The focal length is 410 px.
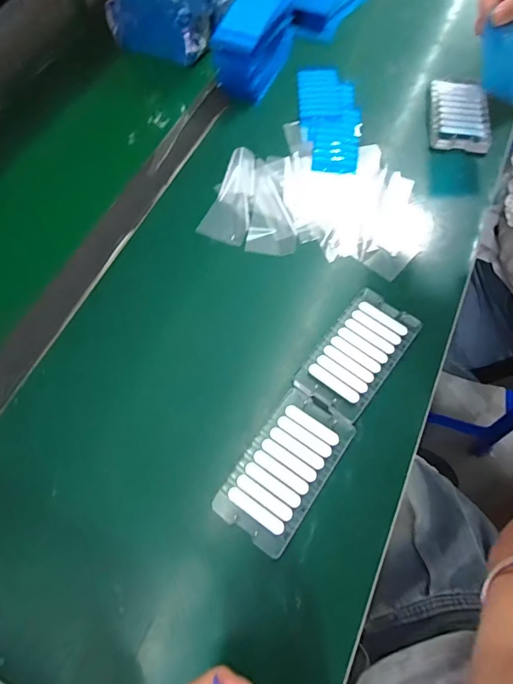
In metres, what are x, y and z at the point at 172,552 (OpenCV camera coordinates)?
(-0.078, 0.197, 0.387)

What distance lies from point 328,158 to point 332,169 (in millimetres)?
16

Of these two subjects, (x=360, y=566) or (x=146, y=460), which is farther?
(x=146, y=460)

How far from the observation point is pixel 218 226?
0.46 metres

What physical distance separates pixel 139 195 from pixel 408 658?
54.2 centimetres

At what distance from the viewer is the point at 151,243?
0.45 meters

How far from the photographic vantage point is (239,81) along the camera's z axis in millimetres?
509

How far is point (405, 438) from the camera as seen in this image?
0.36 m

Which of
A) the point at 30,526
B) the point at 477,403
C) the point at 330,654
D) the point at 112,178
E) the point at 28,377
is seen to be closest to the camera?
the point at 330,654

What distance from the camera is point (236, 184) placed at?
0.48m

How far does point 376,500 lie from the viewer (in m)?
0.34

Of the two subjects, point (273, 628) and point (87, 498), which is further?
point (87, 498)

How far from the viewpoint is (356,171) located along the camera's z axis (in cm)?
48.9

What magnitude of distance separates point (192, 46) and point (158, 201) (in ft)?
0.83

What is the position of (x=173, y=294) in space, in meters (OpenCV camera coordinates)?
(-0.089, -0.051, 0.443)

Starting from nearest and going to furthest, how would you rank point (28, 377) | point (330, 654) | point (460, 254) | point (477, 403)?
point (330, 654), point (28, 377), point (460, 254), point (477, 403)

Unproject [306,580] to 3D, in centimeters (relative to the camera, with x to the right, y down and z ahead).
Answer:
(3.8, 18.4, 32.0)

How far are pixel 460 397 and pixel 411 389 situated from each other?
2.718ft

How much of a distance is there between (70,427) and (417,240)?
398mm

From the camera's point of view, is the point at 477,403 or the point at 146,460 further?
the point at 477,403

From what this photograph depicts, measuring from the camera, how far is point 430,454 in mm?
984

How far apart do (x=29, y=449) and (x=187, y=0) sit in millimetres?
555

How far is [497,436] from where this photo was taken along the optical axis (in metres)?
0.89
